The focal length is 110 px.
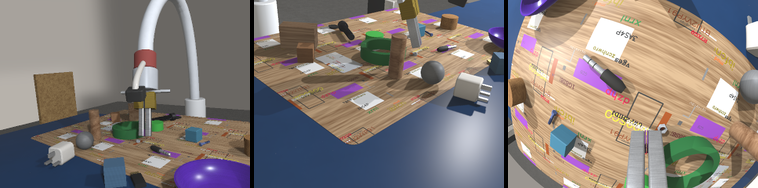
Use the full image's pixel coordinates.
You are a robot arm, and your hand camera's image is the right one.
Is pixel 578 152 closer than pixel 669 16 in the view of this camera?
No

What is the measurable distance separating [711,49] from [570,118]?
195 mm

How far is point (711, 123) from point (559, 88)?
20.1cm

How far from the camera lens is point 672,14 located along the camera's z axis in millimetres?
96

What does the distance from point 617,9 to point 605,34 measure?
32mm

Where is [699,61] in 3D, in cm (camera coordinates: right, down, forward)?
(7.1, -3.5, 10.4)

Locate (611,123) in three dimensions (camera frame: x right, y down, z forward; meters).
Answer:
(-0.026, 0.035, 0.129)

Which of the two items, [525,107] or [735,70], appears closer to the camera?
[735,70]

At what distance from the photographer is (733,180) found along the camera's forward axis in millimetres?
140

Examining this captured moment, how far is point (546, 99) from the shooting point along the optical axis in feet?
0.44

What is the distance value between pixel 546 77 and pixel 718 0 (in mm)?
256

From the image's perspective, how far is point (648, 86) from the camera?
115mm

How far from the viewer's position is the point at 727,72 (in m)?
0.10

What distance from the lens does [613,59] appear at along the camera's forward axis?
11.3 centimetres

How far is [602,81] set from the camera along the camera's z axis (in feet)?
0.39

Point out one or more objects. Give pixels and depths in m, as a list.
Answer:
- bolt [552, 117]: 0.132 m
- cylinder [753, 143]: 0.065 m
- ball [754, 86]: 0.069 m
- block [562, 140]: 0.115 m
- card [713, 177]: 0.138 m
- nut [664, 129]: 0.122 m

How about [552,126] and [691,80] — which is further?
[552,126]

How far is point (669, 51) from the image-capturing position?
10.5 centimetres
